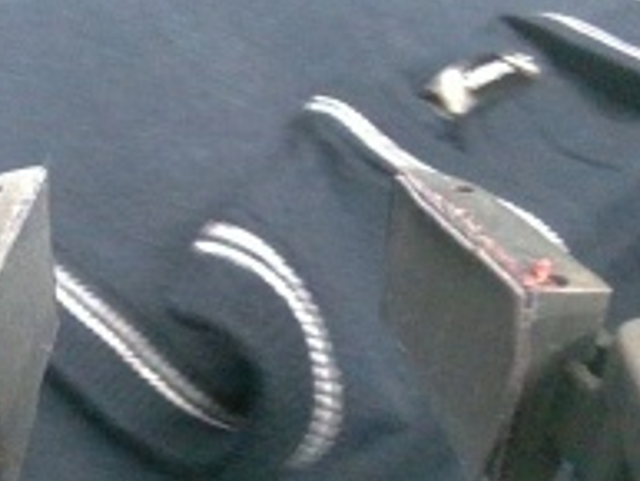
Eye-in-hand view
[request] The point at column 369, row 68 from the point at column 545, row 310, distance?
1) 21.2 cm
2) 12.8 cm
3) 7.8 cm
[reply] 1) 21.2 cm
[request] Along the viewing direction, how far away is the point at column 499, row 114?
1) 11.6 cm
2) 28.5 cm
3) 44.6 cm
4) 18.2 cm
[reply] 2) 28.5 cm
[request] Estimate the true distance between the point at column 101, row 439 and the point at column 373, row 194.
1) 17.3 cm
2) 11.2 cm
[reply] 2) 11.2 cm
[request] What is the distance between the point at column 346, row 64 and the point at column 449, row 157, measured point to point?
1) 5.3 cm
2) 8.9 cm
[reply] 1) 5.3 cm
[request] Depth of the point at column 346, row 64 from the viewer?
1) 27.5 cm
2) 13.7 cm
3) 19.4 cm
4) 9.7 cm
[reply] 1) 27.5 cm
